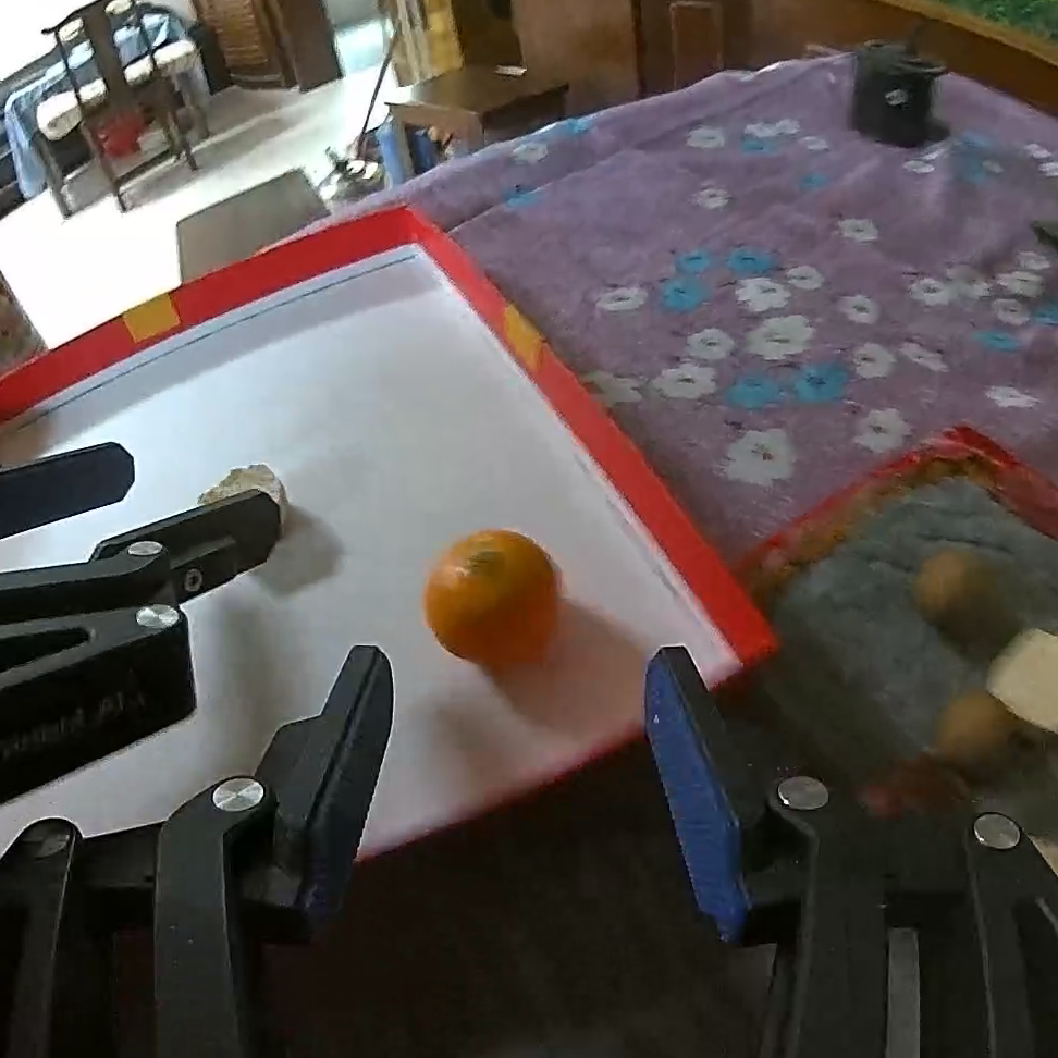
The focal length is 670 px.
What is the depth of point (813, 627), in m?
0.167
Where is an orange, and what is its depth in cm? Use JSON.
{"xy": [492, 594], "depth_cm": 15.5}
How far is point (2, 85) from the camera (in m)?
2.730
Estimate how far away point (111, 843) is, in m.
0.065
